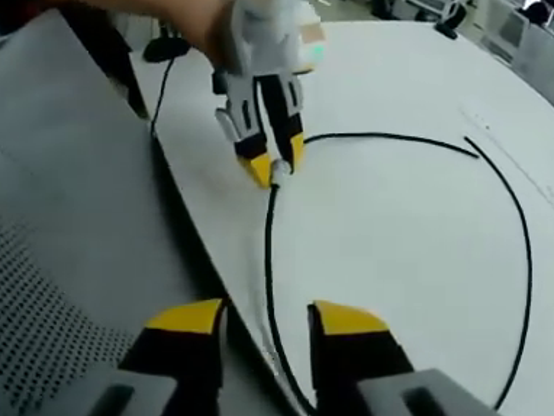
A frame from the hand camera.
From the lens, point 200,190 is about 13.8 inches away.
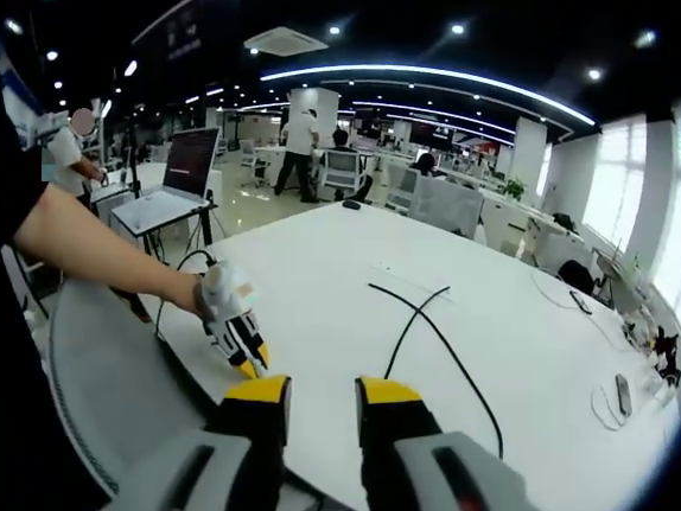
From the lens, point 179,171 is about 28.7 inches away.
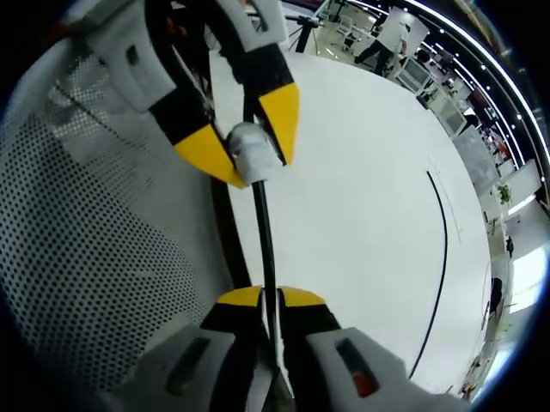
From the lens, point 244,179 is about 3.3 inches away.
